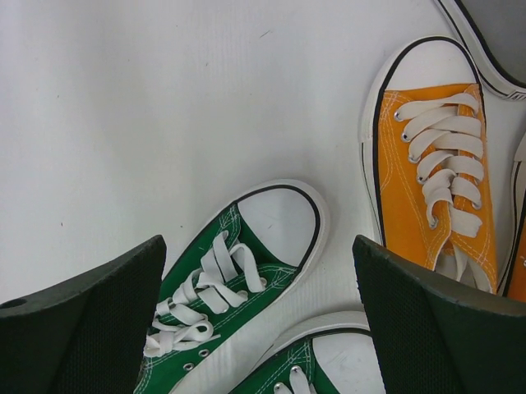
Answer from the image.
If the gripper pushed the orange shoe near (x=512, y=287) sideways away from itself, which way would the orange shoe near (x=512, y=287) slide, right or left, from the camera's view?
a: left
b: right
b
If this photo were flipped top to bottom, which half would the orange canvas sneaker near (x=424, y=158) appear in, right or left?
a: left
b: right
b
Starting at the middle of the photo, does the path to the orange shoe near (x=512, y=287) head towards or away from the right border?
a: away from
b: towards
b
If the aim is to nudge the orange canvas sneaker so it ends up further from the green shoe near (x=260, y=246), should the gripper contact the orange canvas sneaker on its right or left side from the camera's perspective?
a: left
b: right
a
